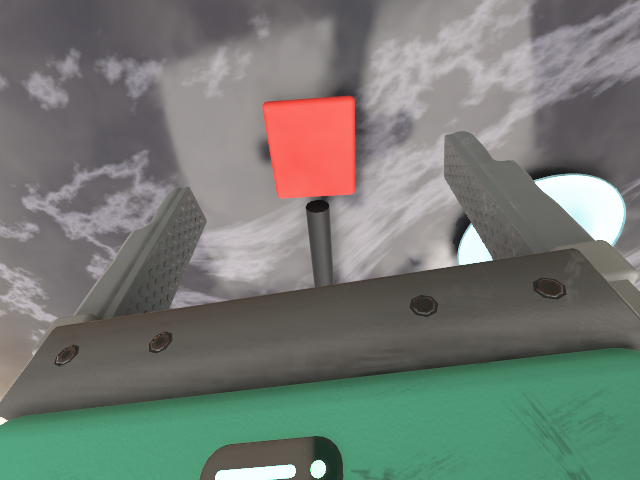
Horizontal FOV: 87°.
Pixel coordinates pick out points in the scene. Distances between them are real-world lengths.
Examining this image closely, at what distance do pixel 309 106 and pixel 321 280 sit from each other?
129 mm

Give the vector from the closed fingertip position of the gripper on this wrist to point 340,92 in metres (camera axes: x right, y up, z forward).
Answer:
(0.013, 0.056, 0.038)

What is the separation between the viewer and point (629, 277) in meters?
0.070

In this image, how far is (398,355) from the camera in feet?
0.175

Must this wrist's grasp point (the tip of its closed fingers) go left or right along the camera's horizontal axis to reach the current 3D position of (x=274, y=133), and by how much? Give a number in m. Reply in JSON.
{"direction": "left", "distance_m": 0.023}

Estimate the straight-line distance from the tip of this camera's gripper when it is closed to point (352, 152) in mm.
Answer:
56

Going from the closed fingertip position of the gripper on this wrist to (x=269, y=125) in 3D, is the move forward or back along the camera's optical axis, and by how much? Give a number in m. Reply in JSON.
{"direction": "forward", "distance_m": 0.036}

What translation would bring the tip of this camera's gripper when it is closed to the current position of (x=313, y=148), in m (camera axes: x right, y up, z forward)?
(-0.002, 0.027, 0.044)

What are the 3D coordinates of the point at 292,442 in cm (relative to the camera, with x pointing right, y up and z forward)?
(-0.4, -2.7, 4.5)

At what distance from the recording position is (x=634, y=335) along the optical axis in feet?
0.158

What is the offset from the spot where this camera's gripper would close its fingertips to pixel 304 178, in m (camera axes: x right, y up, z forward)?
(-0.007, 0.011, 0.056)

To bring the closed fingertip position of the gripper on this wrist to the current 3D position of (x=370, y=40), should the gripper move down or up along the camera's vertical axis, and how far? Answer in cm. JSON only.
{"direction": "up", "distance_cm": 7.6}

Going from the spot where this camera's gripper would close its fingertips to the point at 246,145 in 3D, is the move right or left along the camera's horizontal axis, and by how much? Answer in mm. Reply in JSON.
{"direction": "left", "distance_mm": 43}

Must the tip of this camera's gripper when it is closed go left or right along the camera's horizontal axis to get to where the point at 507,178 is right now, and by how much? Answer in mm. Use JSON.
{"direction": "right", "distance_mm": 59}

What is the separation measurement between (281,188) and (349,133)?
0.176 ft

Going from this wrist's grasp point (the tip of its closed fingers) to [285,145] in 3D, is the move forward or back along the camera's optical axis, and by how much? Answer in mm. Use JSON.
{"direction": "forward", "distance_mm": 43}

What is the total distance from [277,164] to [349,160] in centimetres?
4.3

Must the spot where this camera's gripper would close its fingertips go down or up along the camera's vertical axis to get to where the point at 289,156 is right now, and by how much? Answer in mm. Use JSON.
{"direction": "up", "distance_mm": 23}

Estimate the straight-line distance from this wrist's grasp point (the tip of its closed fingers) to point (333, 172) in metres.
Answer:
0.056

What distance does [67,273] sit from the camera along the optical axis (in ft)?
0.905
